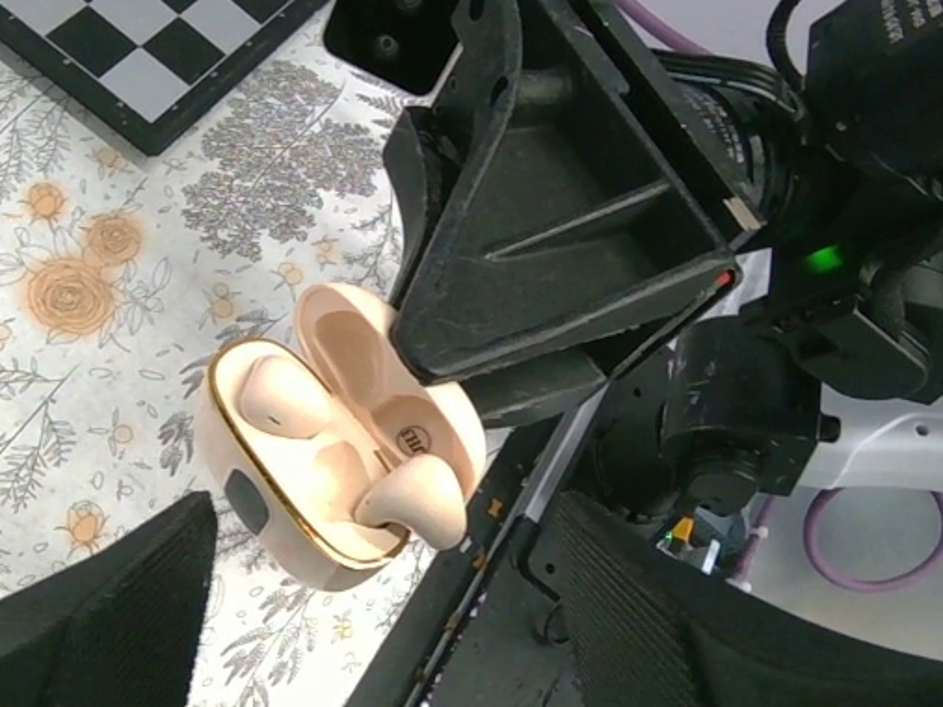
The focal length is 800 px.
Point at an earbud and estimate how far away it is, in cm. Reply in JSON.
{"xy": [283, 400], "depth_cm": 15.2}
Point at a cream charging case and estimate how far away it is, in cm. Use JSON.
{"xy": [294, 484], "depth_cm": 15.1}
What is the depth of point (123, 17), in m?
0.45
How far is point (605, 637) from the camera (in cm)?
10.9
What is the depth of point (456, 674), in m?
0.42
